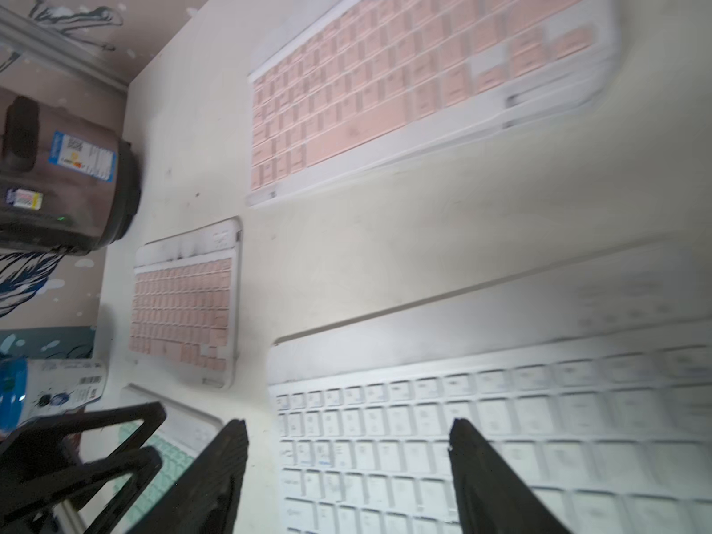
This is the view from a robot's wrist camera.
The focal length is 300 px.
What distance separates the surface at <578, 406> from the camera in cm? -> 13.2
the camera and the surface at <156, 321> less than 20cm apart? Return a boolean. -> false
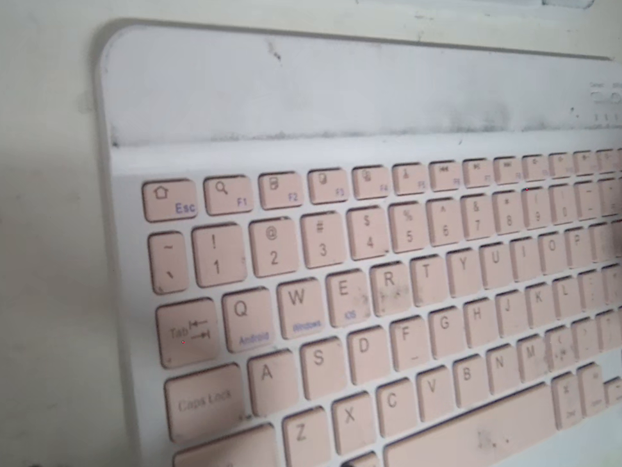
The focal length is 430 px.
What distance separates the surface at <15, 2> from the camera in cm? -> 8.1
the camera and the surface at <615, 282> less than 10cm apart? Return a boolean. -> false
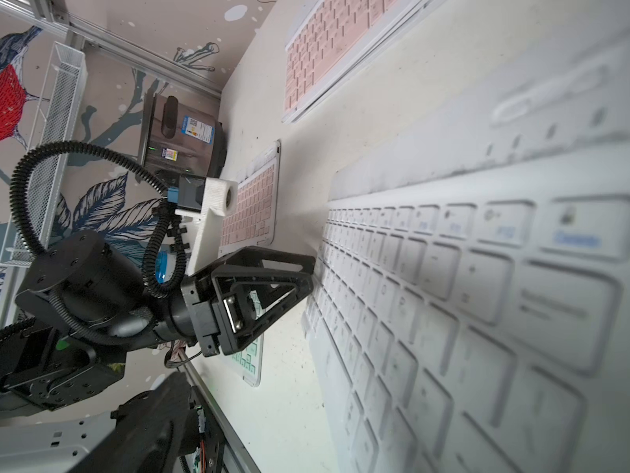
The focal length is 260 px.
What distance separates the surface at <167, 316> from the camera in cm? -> 23.0
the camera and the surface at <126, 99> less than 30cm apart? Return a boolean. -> false
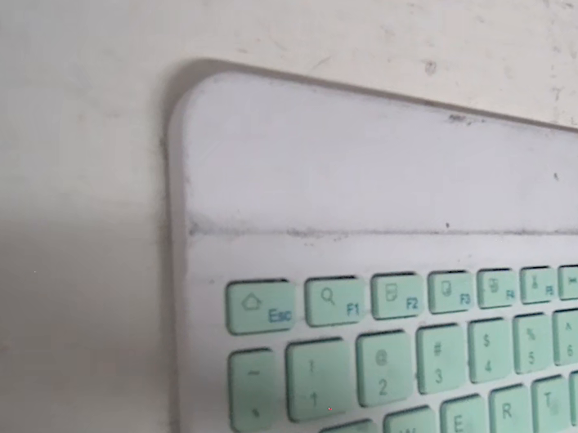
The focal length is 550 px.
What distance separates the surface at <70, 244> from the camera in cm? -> 9.5
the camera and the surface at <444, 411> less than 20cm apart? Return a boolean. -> true
